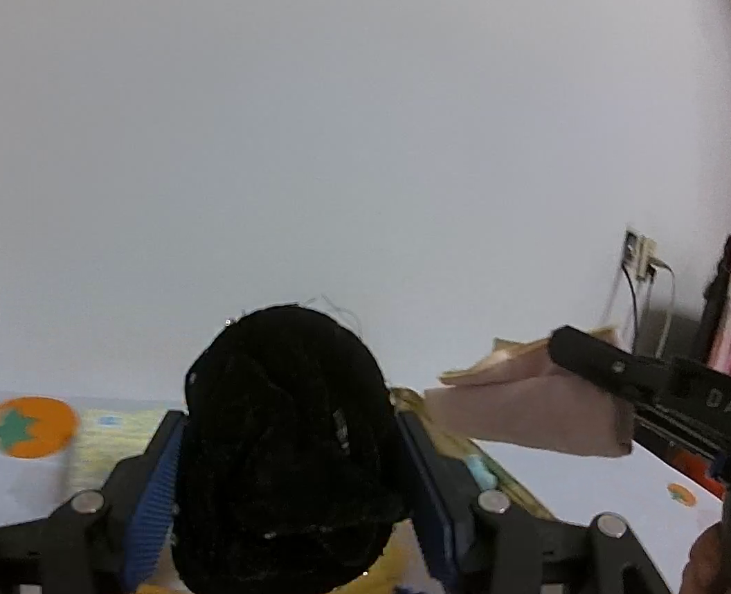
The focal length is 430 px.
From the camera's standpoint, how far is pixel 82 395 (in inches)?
12.71

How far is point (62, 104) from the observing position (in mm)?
247

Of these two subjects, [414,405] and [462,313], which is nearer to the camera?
[414,405]

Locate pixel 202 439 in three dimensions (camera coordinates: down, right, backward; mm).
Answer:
(37, -41, -99)

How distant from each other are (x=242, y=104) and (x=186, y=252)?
0.446 feet

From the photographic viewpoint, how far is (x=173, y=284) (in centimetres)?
34.1

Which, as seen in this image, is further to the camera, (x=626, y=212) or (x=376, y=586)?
(x=626, y=212)

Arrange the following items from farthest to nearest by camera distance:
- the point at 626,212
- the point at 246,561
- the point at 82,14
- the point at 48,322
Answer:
1. the point at 626,212
2. the point at 48,322
3. the point at 82,14
4. the point at 246,561

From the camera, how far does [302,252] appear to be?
392mm

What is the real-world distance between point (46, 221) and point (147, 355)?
153 millimetres

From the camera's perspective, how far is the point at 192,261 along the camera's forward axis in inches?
13.53

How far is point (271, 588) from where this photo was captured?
0.087m

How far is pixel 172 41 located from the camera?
10.76 inches

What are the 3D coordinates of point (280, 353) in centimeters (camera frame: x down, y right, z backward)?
(1.5, -2.2, -10.8)

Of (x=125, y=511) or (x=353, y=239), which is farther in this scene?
(x=353, y=239)

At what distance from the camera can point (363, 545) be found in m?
0.096

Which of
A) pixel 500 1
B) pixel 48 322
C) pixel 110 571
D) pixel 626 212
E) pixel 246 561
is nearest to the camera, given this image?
pixel 110 571

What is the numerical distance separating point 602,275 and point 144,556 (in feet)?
2.574

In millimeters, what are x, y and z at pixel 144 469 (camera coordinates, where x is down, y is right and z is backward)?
(38, -47, -79)

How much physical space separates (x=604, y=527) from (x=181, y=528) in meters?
0.099

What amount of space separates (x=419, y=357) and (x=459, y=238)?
148 mm

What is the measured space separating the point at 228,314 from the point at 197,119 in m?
0.178

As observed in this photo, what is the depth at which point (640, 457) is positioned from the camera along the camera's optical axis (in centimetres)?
46.7
